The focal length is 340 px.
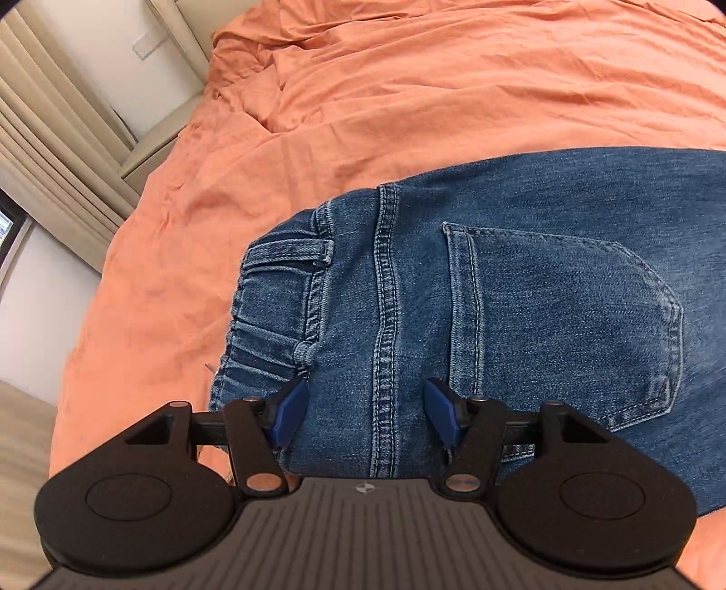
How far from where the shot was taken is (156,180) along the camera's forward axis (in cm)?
49.6

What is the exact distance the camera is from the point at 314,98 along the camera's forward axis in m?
0.401

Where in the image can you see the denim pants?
[521, 295]

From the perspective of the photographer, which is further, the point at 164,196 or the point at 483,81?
the point at 164,196

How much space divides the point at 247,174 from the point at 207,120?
400 mm

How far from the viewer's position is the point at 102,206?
0.909 meters

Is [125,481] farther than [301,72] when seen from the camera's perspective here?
No

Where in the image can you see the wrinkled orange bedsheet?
[408,91]

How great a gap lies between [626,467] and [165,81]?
5.342 ft

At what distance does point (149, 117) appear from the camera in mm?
1132

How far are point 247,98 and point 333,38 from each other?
20.5cm

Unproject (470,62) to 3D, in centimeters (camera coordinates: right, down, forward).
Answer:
(13.1, -29.2, 32.0)

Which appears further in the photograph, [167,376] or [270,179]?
[270,179]

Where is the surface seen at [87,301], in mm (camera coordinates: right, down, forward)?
(-1012, -4, 939)

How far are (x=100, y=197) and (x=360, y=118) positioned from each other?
3.797ft

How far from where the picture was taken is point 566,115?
23.5 cm

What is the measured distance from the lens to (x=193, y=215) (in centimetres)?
33.7

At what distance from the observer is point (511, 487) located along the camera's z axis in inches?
2.15

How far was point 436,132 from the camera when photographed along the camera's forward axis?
26.3cm

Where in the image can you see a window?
(9, 223)
